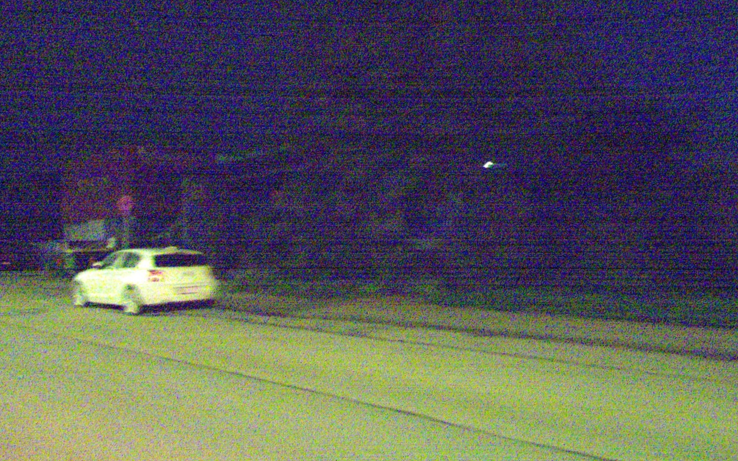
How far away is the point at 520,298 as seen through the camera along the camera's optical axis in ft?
33.0

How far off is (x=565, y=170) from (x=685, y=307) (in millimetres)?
8416

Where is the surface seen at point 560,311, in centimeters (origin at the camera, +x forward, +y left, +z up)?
(941, -346, -141)

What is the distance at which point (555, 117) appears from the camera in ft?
36.8

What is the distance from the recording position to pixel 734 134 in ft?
61.3

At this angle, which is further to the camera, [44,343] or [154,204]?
[154,204]

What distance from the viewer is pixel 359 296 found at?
1307 cm

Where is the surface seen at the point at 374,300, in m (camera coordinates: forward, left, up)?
(12.61, -0.14, -1.59)

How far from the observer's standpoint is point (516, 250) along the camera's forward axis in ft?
36.0

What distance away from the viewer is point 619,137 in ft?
58.2

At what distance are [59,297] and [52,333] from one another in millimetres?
9567

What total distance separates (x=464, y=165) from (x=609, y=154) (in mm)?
8113

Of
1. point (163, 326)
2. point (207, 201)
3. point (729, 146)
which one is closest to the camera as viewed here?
point (163, 326)

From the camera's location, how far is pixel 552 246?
15144 millimetres

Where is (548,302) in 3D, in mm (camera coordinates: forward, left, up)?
(9664, -3308, -1293)

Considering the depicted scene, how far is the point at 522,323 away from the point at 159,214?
29.5m

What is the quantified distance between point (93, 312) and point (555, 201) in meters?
12.8

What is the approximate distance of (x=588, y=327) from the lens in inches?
322

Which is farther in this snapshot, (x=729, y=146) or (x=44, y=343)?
(x=729, y=146)

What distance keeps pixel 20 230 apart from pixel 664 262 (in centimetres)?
7278

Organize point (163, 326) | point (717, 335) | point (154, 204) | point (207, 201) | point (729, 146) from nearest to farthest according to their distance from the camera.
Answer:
point (717, 335) < point (163, 326) < point (729, 146) < point (207, 201) < point (154, 204)

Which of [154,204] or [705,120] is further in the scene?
[154,204]

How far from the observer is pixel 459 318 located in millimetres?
9703
